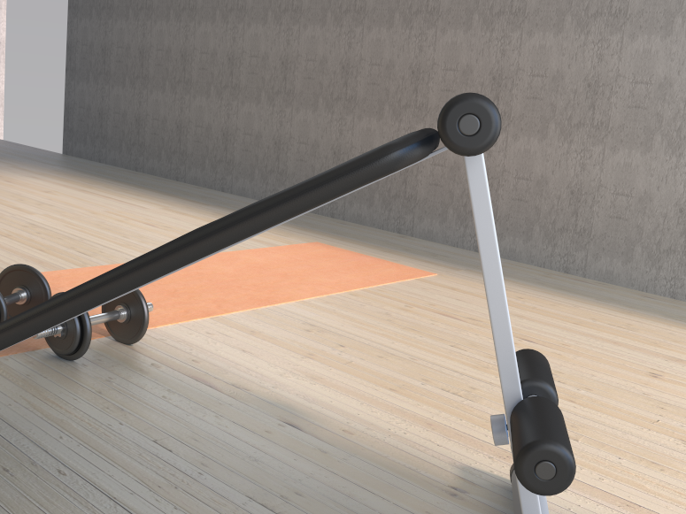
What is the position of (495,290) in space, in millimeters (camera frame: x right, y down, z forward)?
(238, 52, 1230)

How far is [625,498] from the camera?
158 centimetres

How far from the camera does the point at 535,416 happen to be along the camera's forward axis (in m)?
1.16

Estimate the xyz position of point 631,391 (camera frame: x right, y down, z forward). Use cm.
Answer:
(81, 37, 221)

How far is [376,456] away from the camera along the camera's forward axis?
5.38ft

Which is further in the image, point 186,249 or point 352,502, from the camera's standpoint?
point 352,502

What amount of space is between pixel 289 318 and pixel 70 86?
4.69 meters

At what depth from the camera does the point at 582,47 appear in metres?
3.62

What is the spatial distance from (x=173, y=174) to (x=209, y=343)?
3.64m

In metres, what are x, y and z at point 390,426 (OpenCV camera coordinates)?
(0.11, 0.39, 1.80)

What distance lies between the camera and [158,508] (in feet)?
4.45

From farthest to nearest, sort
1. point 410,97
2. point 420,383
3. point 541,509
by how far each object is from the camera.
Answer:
point 410,97
point 420,383
point 541,509

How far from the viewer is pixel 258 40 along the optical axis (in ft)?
16.3

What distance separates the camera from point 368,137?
447cm

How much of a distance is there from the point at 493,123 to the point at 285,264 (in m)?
2.36

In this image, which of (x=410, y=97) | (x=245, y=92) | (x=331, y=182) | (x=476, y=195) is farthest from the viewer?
(x=245, y=92)

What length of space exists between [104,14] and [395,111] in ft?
9.70

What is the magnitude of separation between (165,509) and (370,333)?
1215mm

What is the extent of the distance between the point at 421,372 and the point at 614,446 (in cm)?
55

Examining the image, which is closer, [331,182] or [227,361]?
[331,182]

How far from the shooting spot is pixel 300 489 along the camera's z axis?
4.83 feet

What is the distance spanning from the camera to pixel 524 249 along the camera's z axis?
3.90 meters

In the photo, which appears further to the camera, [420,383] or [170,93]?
[170,93]
